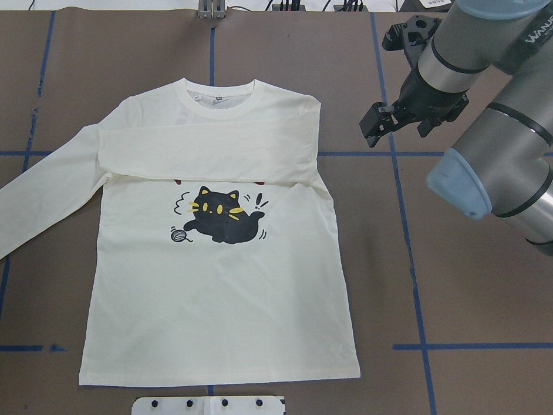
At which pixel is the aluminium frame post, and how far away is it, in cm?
(211, 5), 99.3 cm
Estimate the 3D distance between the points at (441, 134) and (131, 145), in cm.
69.3
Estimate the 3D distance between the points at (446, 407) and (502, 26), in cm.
63.7
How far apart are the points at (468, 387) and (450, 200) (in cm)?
48.3
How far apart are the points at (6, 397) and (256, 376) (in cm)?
44.2
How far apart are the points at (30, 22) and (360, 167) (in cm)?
87.4
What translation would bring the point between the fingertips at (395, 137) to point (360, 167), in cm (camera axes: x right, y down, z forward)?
0.7, 3.5, 19.8
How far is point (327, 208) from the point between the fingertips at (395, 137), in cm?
21.4
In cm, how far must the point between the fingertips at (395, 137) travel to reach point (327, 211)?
21.6
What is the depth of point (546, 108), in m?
0.40
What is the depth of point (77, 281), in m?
0.80
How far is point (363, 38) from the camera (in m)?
1.02
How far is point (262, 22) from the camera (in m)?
1.03
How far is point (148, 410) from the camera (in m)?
0.71
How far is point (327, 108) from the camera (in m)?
0.94
